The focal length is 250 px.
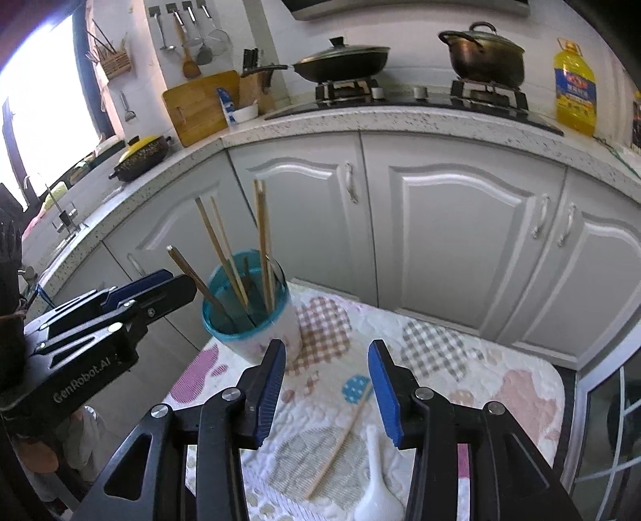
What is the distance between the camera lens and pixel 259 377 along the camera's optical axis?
0.092 metres

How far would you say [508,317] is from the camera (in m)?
0.587

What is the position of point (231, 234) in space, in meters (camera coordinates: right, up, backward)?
(-0.318, 0.175, -0.804)

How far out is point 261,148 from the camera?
604 mm

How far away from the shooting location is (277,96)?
2.925 feet

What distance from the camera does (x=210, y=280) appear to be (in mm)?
324

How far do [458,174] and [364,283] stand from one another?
1.626 feet

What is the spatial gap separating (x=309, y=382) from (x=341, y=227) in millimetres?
478

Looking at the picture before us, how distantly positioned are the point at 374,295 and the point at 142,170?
1005 millimetres

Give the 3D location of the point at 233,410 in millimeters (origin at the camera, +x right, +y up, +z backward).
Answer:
(-30, -42, -72)

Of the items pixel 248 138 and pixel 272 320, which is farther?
pixel 248 138

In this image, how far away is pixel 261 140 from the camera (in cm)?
58.0

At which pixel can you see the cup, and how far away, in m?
(250, 317), 0.327 m

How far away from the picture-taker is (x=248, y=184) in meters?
0.747

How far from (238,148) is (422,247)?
60.6 centimetres

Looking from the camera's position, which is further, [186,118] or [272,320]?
[186,118]

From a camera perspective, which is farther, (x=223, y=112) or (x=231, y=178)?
(x=223, y=112)

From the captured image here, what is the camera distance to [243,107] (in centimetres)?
83.9
